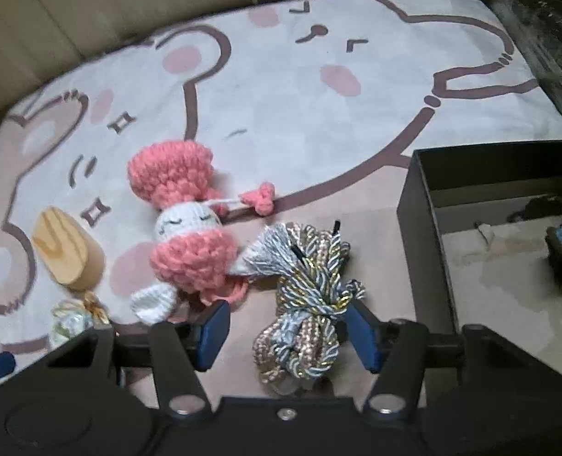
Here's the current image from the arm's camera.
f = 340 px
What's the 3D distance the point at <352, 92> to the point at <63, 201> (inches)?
Roughly 11.5 inches.

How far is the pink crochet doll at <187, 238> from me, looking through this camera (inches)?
Roughly 7.5 inches.

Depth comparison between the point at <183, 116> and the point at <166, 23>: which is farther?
The point at <166, 23>.

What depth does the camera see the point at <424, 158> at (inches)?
Roughly 6.6 inches.

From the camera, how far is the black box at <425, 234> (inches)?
Roughly 6.3 inches.

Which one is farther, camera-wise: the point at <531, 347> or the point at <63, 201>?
The point at <63, 201>.

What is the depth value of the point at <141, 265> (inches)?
Roughly 9.6 inches.

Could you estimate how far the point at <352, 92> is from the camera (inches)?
Roughly 10.6 inches.

